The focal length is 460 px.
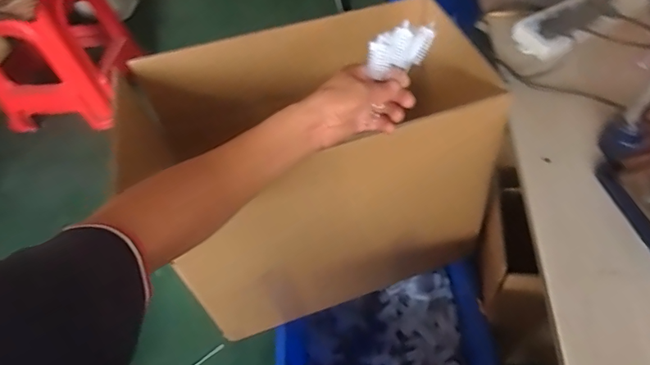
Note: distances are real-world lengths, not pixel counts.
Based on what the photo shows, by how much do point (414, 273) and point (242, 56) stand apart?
1.806 ft

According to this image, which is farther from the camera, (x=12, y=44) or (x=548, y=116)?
(x=12, y=44)

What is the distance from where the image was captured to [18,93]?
175.0 cm

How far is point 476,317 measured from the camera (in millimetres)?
954

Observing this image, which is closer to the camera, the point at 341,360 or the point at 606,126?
the point at 606,126

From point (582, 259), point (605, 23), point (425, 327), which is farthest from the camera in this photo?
point (425, 327)

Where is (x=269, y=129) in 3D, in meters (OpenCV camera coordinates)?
(-0.058, -0.058, 0.505)

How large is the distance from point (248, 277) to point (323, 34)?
1.484ft

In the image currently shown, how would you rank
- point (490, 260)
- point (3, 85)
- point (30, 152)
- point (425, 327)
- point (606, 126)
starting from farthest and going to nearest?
1. point (30, 152)
2. point (3, 85)
3. point (425, 327)
4. point (490, 260)
5. point (606, 126)

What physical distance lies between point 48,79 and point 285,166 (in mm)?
1721

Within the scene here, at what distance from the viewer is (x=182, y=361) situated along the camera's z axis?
135.2cm

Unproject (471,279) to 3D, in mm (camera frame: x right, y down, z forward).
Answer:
(320, 210, 979)

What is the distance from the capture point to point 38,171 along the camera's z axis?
6.419 feet

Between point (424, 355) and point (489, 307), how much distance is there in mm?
251

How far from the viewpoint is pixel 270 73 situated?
2.867ft

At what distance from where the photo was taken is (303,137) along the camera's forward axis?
1.706 ft

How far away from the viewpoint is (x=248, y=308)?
87.4cm

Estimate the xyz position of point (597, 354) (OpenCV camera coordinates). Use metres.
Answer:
(0.275, 0.173, 0.443)

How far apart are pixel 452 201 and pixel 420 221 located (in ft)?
0.224

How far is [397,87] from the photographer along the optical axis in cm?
55.7

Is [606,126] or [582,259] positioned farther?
[606,126]

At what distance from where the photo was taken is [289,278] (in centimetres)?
85.8

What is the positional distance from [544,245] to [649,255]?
0.110 m
